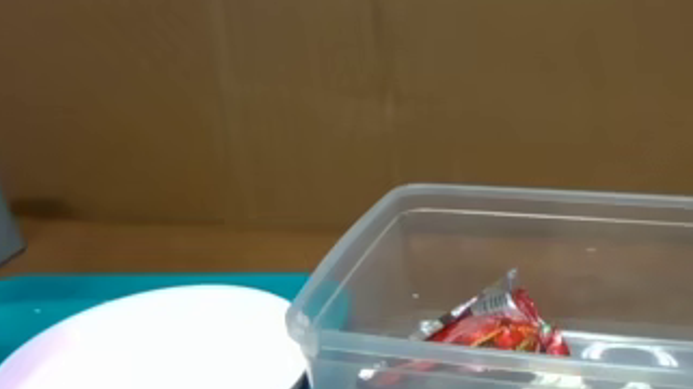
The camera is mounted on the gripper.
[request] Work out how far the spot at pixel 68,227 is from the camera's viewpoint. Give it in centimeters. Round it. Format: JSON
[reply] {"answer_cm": 74}
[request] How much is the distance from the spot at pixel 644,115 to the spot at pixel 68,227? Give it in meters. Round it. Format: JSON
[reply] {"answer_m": 0.56}
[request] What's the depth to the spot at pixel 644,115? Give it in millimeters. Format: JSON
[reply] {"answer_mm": 545}
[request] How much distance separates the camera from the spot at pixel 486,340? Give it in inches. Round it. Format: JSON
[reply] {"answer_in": 15}
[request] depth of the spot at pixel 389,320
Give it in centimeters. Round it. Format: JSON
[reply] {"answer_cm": 43}
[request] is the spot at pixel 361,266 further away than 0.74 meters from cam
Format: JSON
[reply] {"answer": false}
